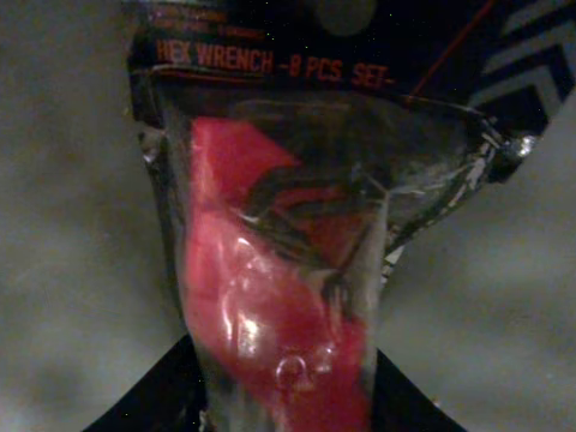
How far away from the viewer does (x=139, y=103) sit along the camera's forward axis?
0.080m

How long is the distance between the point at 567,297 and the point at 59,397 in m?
0.135

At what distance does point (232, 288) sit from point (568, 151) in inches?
3.44

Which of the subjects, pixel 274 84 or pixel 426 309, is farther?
pixel 426 309

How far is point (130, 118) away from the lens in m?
0.082

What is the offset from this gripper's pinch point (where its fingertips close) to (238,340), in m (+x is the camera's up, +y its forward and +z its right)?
(0.011, -0.023, -0.005)

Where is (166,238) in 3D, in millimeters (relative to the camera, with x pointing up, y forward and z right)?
(-5, 89, -28)

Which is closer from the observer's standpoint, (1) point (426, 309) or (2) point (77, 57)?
(2) point (77, 57)

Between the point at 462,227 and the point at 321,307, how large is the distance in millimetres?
48

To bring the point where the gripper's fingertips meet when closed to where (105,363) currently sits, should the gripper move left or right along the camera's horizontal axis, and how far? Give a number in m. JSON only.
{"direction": "left", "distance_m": 0.041}

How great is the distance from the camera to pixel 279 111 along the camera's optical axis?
78mm

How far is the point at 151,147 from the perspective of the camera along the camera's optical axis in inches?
3.25

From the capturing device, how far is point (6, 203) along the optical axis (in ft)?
0.271

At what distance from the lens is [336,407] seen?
0.070 meters

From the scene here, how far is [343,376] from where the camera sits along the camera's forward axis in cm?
7.1

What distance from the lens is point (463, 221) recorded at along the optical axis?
0.097 metres

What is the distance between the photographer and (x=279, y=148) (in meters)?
0.076

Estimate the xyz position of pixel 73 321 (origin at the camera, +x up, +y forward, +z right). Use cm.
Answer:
(-2.5, 9.1, -5.1)

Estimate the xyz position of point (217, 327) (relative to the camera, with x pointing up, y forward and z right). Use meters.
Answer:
(-0.021, 0.073, -0.013)

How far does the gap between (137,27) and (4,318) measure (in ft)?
0.239

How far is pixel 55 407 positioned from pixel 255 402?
5.9cm

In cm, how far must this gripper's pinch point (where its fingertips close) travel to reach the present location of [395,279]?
3.6
